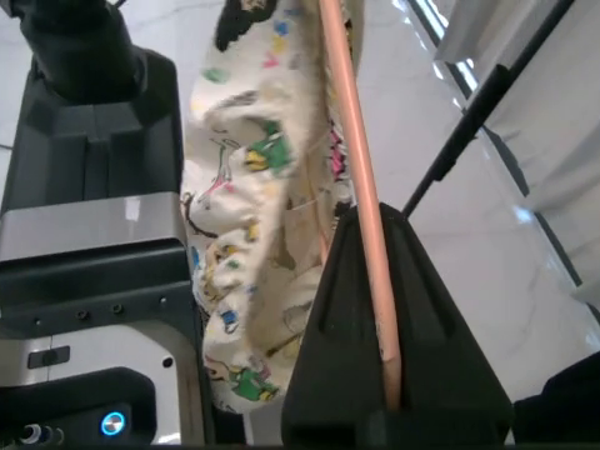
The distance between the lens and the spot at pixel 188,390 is 31 cm.
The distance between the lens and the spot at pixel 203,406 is 32 cm.
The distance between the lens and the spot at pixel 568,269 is 139 cm.
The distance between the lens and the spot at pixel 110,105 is 42 cm.
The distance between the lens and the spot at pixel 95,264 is 35 cm.
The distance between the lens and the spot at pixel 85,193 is 38 cm.
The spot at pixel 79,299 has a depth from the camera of 36 cm.
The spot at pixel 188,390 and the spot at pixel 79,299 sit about 13 cm from each other.
